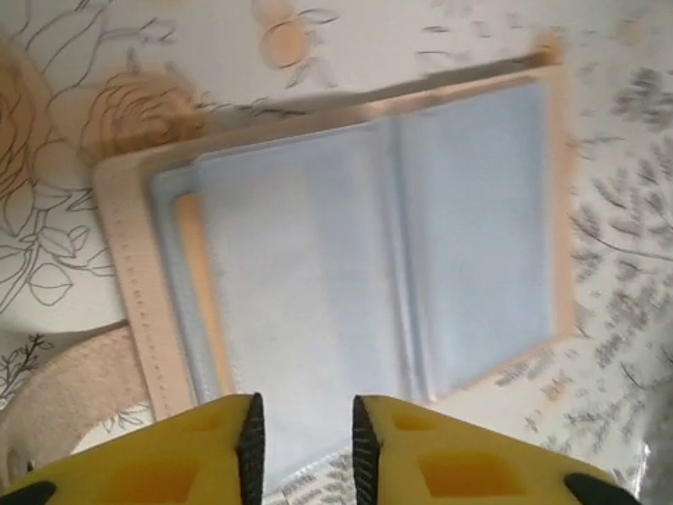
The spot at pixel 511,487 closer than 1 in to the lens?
no
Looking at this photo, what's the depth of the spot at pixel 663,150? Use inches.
9.7 in
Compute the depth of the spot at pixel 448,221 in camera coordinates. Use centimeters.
17.4 cm
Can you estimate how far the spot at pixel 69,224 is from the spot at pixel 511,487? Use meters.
0.103 m
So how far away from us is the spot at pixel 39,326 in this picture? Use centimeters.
12.2 cm
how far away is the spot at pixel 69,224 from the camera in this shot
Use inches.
4.7 in
